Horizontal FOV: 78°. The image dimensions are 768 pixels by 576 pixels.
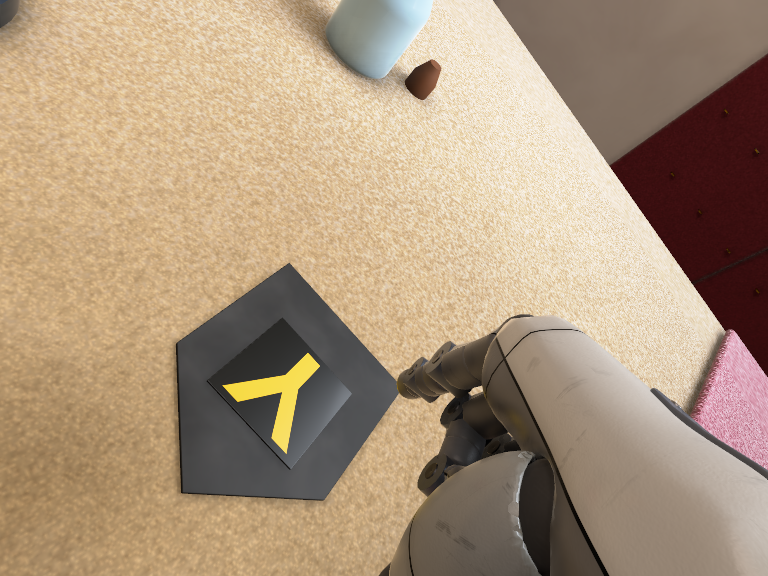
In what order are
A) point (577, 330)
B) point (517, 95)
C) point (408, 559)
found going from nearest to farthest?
point (408, 559)
point (577, 330)
point (517, 95)

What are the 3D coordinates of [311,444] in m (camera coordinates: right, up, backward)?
(-0.046, -0.099, -0.300)

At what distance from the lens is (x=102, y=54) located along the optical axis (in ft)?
1.155

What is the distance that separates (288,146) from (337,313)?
0.543 ft

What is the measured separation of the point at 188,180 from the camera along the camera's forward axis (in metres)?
0.344

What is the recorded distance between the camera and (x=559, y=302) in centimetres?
58.6

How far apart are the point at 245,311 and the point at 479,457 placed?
0.660 ft

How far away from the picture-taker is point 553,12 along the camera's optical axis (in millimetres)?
2100

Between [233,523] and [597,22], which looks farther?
[597,22]

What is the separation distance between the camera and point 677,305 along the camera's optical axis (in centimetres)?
83.4

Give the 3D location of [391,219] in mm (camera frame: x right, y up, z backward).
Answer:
(7, 67, -465)

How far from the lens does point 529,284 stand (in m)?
0.564

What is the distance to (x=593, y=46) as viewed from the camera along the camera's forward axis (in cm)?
203.0

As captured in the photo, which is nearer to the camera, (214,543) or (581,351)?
(581,351)

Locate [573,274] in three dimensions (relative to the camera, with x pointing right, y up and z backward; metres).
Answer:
(0.258, 0.018, -0.647)

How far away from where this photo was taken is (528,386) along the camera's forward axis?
109 mm

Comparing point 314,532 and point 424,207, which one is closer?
point 314,532

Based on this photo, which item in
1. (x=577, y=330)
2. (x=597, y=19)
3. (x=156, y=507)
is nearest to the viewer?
(x=577, y=330)

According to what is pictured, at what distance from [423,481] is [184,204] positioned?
262 millimetres

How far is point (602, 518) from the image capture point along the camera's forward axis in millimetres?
73

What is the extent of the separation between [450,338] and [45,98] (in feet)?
1.150

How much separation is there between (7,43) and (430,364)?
1.146 feet

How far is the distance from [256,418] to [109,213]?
0.158 m
